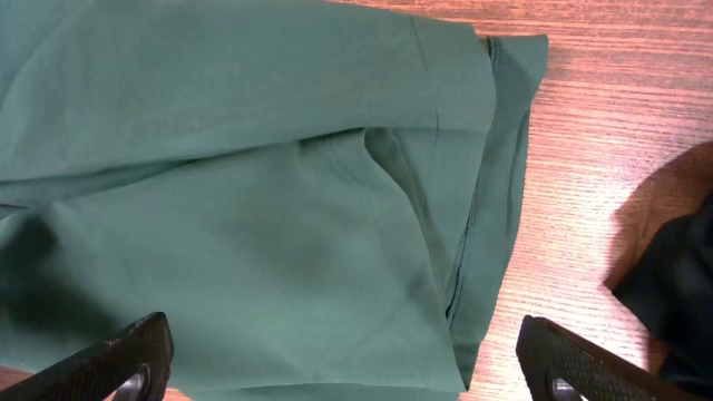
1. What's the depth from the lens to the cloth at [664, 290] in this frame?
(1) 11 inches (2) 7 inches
(2)
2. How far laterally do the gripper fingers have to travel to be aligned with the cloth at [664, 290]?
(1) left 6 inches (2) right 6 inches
(2)
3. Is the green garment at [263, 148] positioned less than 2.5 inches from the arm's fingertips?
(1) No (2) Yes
(1)
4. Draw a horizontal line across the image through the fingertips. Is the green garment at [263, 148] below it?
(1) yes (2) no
(2)
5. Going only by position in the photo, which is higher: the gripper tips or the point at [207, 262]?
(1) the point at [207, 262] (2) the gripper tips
(1)
